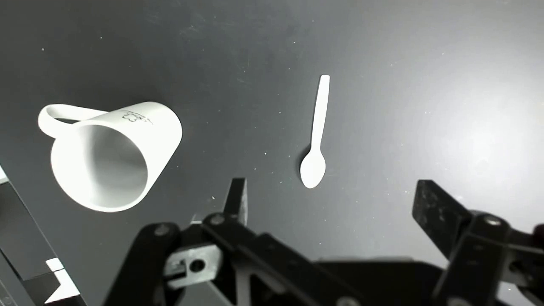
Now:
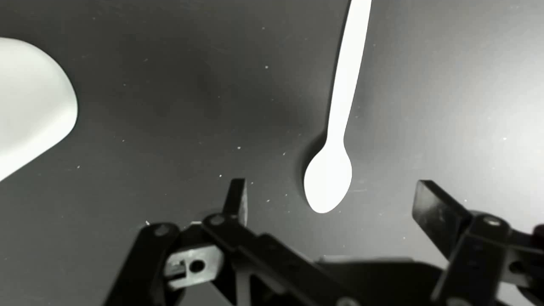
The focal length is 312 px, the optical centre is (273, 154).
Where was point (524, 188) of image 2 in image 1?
[418, 170]
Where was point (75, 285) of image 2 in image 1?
hidden
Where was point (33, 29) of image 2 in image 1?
[162, 95]
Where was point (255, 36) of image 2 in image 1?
[274, 96]
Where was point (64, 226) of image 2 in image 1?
[163, 201]
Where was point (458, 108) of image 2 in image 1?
[377, 129]
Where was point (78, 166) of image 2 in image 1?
[175, 165]
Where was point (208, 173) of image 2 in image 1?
[247, 167]
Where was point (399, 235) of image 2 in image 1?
[354, 200]
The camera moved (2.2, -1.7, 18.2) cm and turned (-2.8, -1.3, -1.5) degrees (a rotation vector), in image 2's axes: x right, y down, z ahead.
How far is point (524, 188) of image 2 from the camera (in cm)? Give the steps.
Same point in image 1: (418, 170)
Lens distortion: small
Corrected for the turn = (418, 170) rotated by (2.8, 1.3, 1.5) degrees = (426, 159)
Shift in x = 426 - 524 = -98 px
Pixels from centre = 426 - 273 = 153 px
Depth = (focal length * move right - pixels from centre * move ahead) / shift = (312 * 2.2 - 153 * 18.2) / (-98) = (686.4 - 2784.6) / (-98) = -2098.2 / (-98) = 21.4 cm
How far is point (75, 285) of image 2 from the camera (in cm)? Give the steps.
Same point in image 1: hidden, so can't triangulate
Estimated depth: about 26.5 cm
